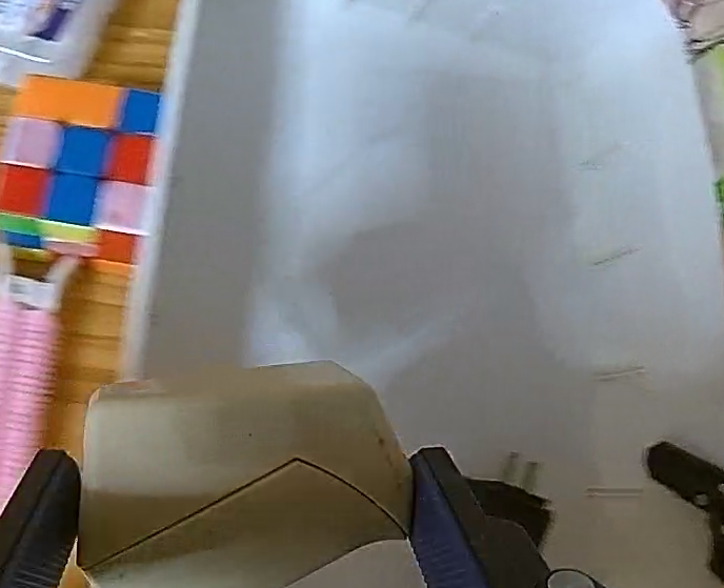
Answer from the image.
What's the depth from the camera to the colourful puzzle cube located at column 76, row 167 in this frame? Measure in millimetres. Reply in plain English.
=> The camera is 195 millimetres from the colourful puzzle cube located at column 76, row 167.
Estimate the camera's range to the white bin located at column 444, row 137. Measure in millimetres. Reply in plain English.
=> About 323 millimetres from the camera.
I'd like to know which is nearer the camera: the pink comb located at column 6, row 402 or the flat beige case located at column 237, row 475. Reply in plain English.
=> The flat beige case sits closer.
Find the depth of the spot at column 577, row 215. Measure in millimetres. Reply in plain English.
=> Looks like 345 millimetres.
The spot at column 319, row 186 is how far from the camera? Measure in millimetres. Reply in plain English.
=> Somewhere near 289 millimetres.
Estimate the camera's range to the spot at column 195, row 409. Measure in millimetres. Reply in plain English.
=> That's 102 millimetres.
